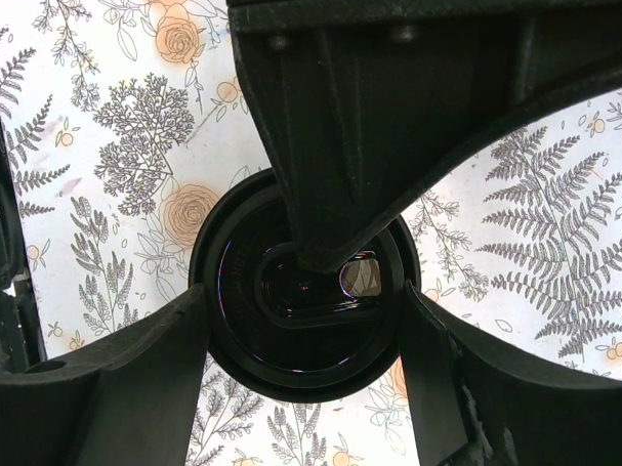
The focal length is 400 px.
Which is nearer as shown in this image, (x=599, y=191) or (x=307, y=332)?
(x=307, y=332)

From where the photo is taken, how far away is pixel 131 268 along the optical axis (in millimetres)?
247

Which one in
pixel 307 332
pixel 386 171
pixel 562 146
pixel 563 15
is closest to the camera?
pixel 563 15

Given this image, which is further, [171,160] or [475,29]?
[171,160]

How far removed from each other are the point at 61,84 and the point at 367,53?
23.2 centimetres

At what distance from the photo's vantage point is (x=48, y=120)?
0.800 feet

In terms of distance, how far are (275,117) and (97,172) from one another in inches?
7.42

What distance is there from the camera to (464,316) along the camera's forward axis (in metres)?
0.25

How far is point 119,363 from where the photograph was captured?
7.7 centimetres

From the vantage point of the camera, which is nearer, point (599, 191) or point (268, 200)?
point (268, 200)

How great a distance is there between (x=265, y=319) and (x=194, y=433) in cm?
16.1

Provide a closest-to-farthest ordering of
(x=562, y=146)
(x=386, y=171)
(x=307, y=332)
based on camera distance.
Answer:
(x=386, y=171) < (x=307, y=332) < (x=562, y=146)

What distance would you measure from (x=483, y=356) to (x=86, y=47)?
271 millimetres

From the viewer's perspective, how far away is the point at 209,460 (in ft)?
0.83

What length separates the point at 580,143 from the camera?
24.5 centimetres

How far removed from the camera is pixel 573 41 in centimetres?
7.0

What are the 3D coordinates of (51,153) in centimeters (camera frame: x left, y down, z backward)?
(15.9, -4.9, -24.5)

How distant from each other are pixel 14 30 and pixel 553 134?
1.088 ft

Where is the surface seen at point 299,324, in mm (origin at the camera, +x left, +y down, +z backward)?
(4, 31, -137)

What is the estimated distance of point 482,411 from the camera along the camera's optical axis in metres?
0.07

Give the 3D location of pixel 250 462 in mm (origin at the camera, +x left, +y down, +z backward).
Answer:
(39, 147, -253)

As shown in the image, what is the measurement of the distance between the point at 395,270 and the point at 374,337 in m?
0.03

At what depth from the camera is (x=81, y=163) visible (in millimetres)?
245
